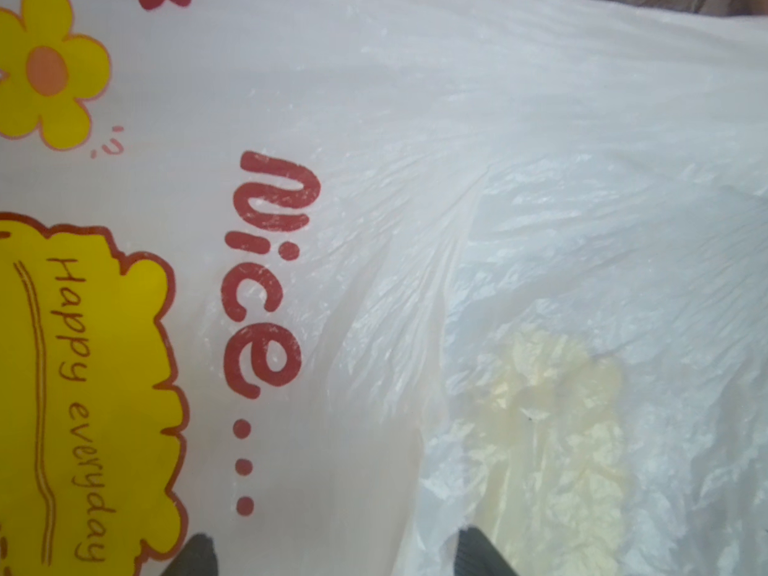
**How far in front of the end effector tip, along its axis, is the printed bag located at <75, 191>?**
7.4 centimetres ahead.

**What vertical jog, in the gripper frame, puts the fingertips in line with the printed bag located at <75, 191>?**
The gripper should go 6.1 centimetres up.

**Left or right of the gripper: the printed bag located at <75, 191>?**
Going by the photo, left.

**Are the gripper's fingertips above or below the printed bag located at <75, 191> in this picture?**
The gripper's fingertips appear below the printed bag located at <75, 191> in the picture.

